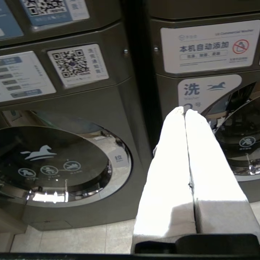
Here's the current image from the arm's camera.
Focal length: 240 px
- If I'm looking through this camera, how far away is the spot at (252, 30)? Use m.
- 0.438 meters
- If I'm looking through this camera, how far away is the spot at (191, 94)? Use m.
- 0.578 meters
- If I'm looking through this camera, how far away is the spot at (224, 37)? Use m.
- 0.454 meters
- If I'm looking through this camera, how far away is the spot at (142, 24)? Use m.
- 0.495 meters
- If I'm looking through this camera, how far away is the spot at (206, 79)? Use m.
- 0.539 meters
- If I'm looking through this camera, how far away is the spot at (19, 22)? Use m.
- 0.438 meters
